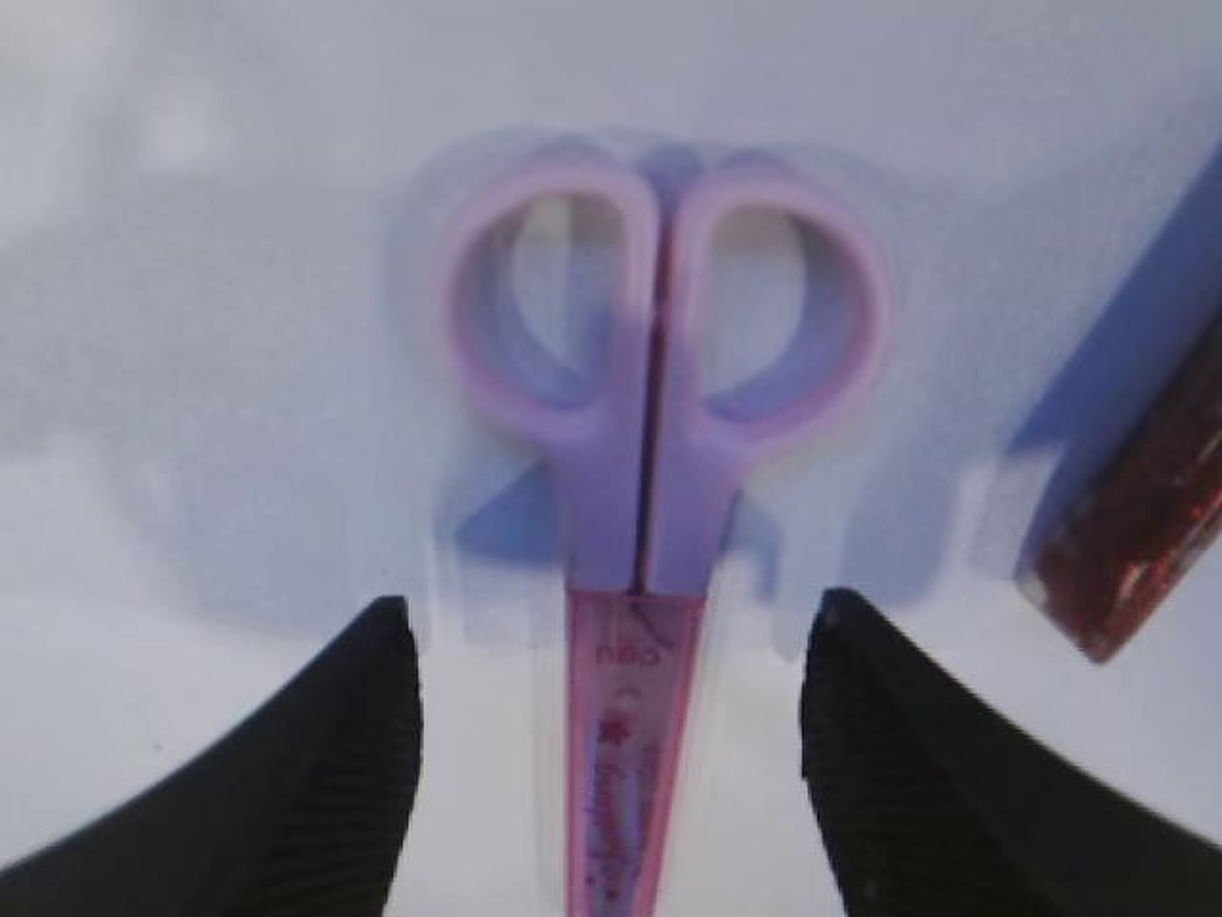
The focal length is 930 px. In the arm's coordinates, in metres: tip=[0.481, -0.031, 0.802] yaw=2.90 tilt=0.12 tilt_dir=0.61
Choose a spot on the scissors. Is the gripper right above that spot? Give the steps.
Scissors: pixel (659, 478)
Spot straight below the gripper: (607, 613)
Offset right in the picture ≈ 0.006 m
Offset up in the picture ≈ 0.019 m
Picture right, in the arm's axes = (cos(yaw), sin(yaw)) = (cos(2.90), sin(2.90)) = (-0.971, 0.239)
Picture up, in the arm's axes = (-sin(yaw), cos(yaw)) = (-0.239, -0.971)
Move = offset right · picture right + offset up · picture up = 0.006 · (-0.971, 0.239) + 0.019 · (-0.239, -0.971) = (-0.010, -0.017) m
Goal = tip + move = (0.481, -0.031) + (-0.010, -0.017) = (0.471, -0.048) m
Distance to move = √((-0.010)² + (-0.017)²) = 0.01972 m
Lined up (within 0.02 m)? 0.01972 < 0.02, so yes
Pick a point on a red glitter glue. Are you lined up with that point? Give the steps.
Red glitter glue: pixel (1137, 526)
Spot straight below the gripper: (607, 613)
Offset right in the picture ≈ 0.060 m
Offset up in the picture ≈ 0.019 m
Picture right, in the arm's axes = (cos(yaw), sin(yaw)) = (cos(2.90), sin(2.90)) = (-0.971, 0.239)
Picture up, in the arm's axes = (-sin(yaw), cos(yaw)) = (-0.239, -0.971)
Move = offset right · picture right + offset up · picture up = 0.060 · (-0.971, 0.239) + 0.019 · (-0.239, -0.971) = (-0.063, -0.004) m
Goal = tip + move = (0.481, -0.031) + (-0.063, -0.004) = (0.418, -0.035) m
Distance to move = √((-0.063)² + (-0.004)²) = 0.063 m
Lined up (within 0.02 m)? 0.063 ≥ 0.02, so no
